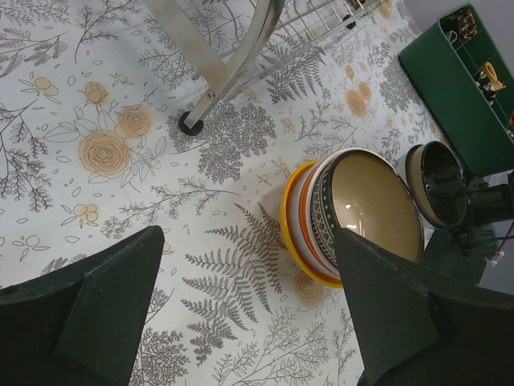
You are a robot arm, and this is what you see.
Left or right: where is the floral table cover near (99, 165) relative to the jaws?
Left, I think.

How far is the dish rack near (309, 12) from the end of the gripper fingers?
0.440 metres from the fingertips.

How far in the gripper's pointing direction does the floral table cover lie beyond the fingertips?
About 0.100 metres, forward only.

